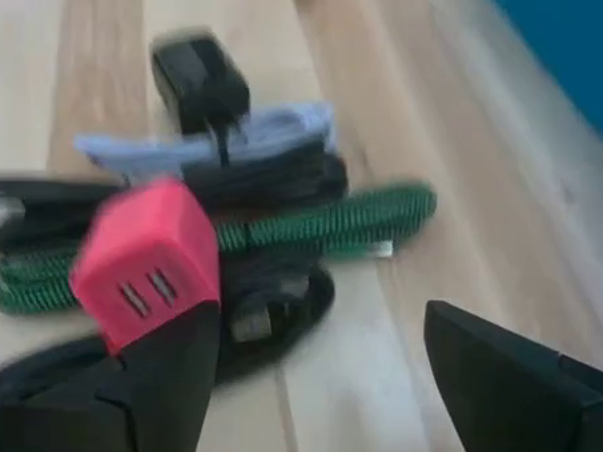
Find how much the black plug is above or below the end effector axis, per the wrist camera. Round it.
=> up: 6 cm
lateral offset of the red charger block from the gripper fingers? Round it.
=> left: 5 cm
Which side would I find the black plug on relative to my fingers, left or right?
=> left
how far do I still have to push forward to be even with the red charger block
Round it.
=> 1 cm
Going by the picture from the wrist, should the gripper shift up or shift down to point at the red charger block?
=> up
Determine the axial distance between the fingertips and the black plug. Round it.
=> 10 cm
